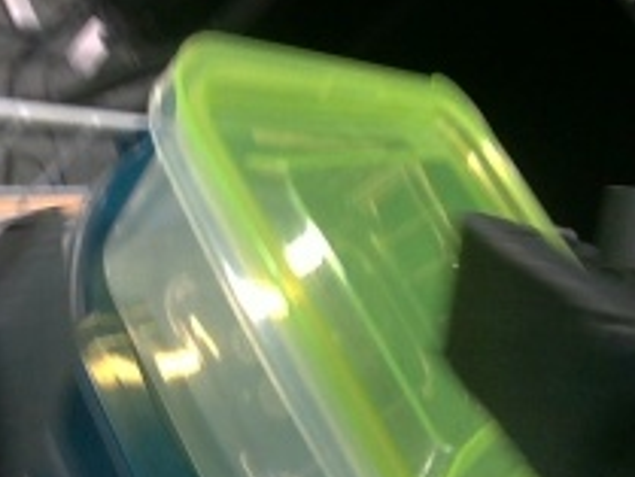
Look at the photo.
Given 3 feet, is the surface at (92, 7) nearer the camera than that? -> no
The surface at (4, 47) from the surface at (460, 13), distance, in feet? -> about 3.4 feet
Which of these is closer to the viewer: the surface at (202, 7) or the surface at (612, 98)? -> the surface at (612, 98)
